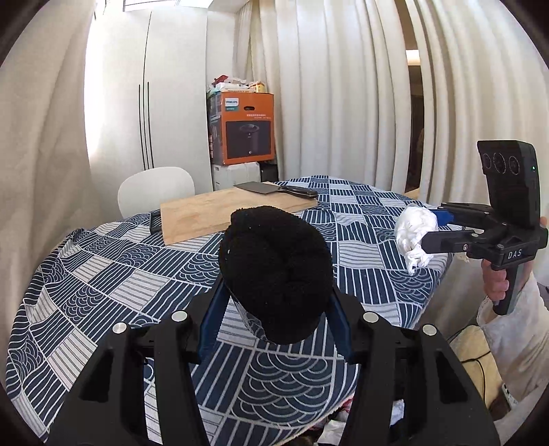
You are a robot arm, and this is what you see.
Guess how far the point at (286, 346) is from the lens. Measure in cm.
16.6 cm.
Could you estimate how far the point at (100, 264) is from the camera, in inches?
10.8 in.
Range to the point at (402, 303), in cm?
19.6 cm.
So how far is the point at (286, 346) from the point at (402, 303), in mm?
139 mm.
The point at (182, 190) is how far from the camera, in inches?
36.5 in.
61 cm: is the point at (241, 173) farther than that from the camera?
Yes.
